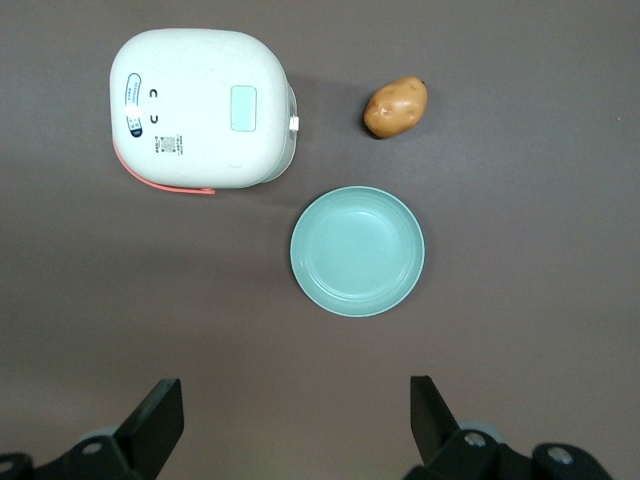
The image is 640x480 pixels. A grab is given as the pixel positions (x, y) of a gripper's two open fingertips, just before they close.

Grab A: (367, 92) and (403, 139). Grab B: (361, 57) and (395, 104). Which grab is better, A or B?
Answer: A

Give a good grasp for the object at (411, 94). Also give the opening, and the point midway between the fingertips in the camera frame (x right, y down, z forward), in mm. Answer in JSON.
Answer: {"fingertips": [[382, 81], [407, 138]], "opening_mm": 86, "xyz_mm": [98, -183, 536]}

